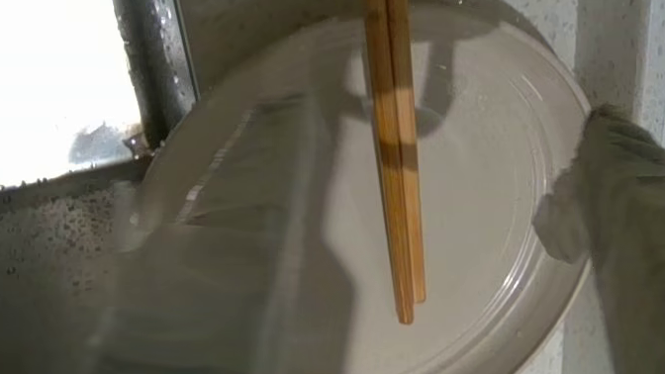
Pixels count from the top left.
> So how far away from us is the spot at pixel (384, 257) in this picture? Report lengths in centimeters. Answer in JSON.
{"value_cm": 27.4}
> Checking: how far is the plate seen at (472, 196) from my camera right now? Report lengths in centimeters. Answer in JSON.
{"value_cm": 26.9}
> what depth is the spot at pixel (230, 109) at
Report lengths in centimeters. Answer in JSON.
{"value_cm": 21.3}
> Is the spot at pixel (468, 341) in excess of 65 cm from the lens? Answer in JSON.
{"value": false}
